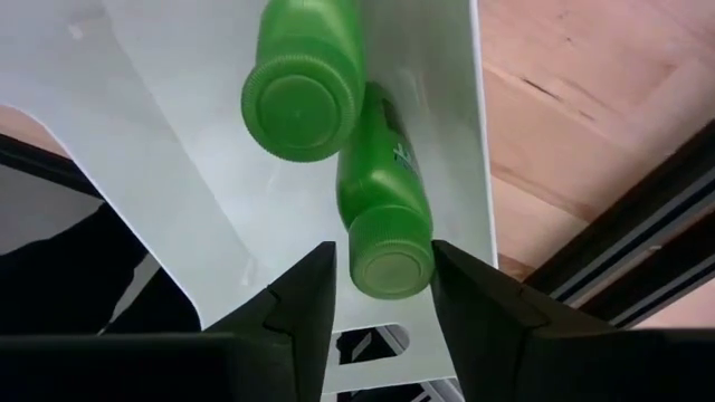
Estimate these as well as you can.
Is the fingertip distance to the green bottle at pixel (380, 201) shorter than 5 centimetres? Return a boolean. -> True
